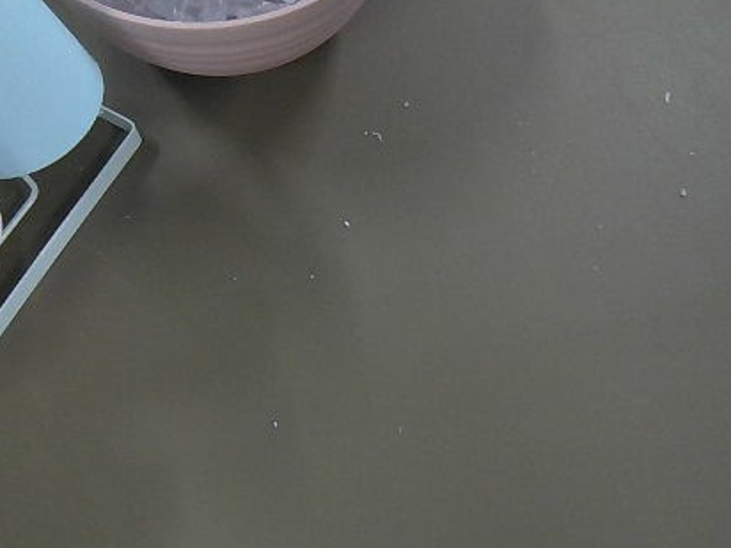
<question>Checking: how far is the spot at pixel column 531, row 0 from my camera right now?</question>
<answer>48.4 cm</answer>
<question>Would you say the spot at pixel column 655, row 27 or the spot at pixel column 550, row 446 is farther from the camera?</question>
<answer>the spot at pixel column 655, row 27</answer>
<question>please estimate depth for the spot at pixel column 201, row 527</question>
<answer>37.5 cm</answer>
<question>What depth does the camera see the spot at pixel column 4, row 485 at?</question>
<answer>37.9 cm</answer>
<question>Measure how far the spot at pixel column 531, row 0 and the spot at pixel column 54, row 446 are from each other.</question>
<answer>35.5 cm</answer>
